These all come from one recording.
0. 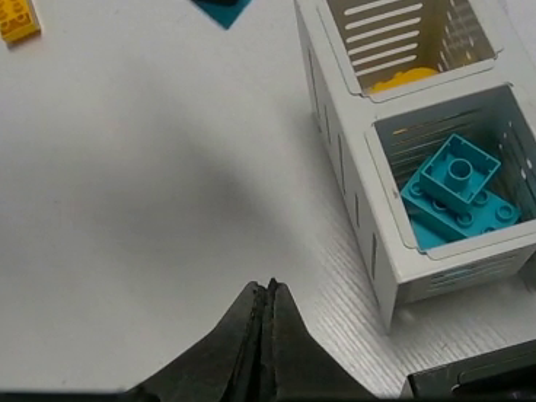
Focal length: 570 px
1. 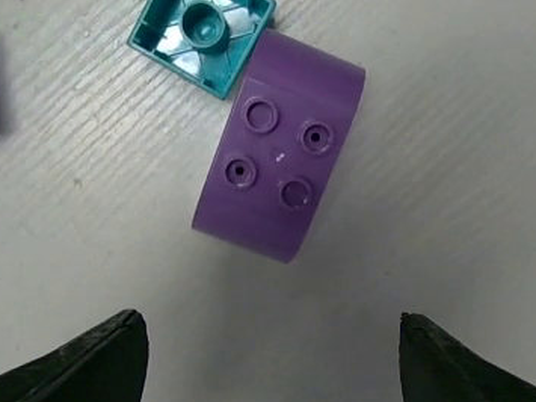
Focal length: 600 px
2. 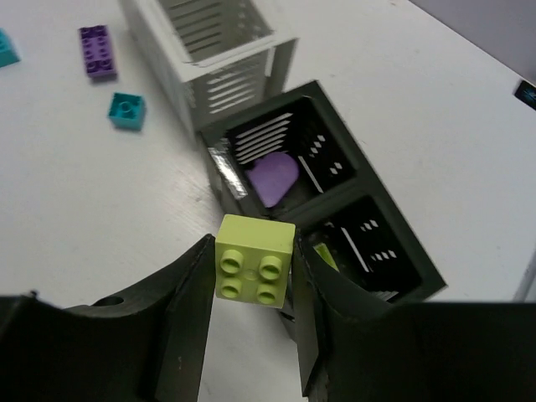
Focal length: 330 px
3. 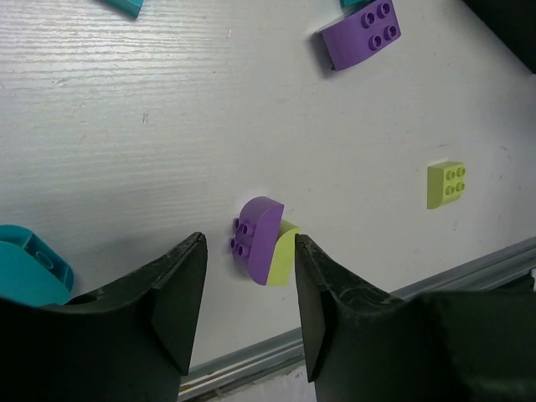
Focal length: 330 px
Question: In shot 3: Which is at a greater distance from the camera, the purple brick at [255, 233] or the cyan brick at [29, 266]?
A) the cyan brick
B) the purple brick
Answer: B

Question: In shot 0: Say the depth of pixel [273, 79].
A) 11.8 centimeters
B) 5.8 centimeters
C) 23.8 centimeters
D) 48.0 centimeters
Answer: D

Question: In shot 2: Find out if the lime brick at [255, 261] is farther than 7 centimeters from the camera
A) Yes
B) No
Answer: A

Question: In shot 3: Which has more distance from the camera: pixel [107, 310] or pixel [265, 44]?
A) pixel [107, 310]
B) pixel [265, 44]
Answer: B

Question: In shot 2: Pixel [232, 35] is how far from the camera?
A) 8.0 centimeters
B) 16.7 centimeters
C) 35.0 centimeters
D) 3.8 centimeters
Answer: C

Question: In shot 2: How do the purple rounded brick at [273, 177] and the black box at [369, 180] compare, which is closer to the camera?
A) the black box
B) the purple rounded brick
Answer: A

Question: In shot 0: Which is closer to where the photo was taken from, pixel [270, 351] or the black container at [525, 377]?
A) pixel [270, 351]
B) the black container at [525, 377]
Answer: A

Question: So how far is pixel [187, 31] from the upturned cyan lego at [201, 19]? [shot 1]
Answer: 0.5 centimeters.

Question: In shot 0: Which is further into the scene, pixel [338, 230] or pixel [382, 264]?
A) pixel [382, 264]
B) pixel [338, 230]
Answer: B

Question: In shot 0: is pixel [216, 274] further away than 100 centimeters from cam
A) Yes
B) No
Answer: B

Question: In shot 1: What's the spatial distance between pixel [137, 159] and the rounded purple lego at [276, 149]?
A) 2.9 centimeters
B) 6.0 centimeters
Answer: B

